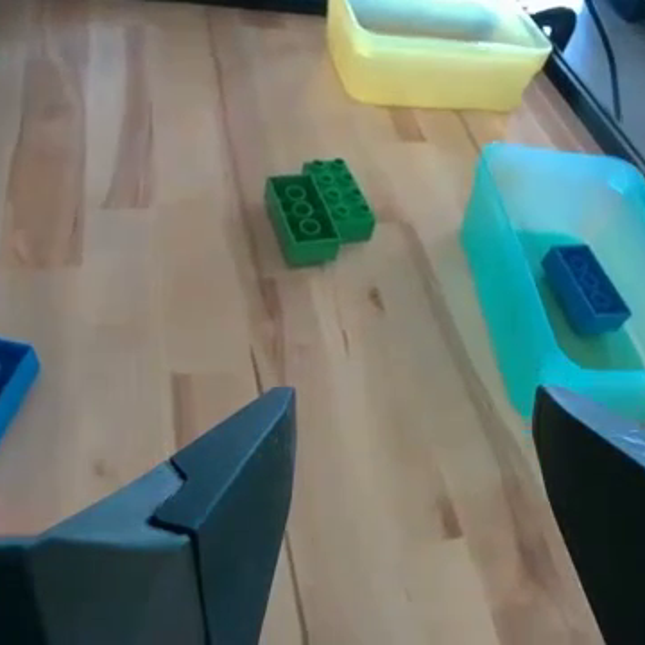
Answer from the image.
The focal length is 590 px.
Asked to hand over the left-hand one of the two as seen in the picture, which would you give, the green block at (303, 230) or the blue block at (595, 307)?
the green block
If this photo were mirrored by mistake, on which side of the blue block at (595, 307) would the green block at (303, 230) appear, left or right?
right
